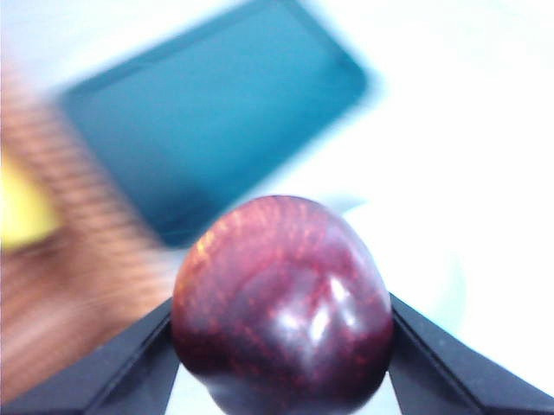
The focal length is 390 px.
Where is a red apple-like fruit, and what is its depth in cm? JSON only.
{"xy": [281, 316], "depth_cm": 8.7}
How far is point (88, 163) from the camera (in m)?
0.302
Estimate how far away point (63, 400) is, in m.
0.070
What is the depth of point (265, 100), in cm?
36.1
